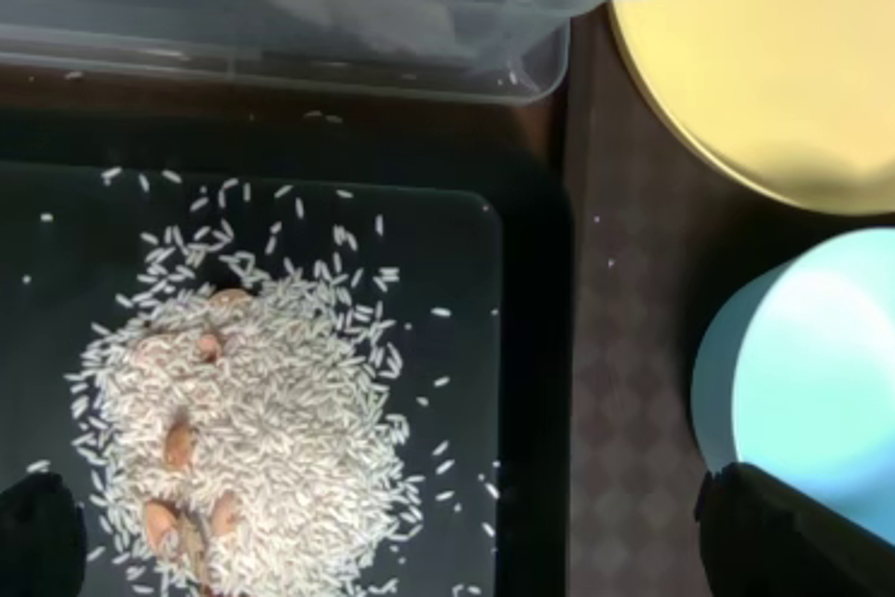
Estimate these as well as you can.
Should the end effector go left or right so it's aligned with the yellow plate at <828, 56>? Right.
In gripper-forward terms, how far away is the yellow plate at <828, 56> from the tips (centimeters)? 24.1 centimeters.
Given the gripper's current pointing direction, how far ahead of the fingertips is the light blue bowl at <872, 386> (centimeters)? 17.0 centimeters.
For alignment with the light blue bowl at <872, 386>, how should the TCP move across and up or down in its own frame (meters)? 0.186 meters right / 0.110 meters down.
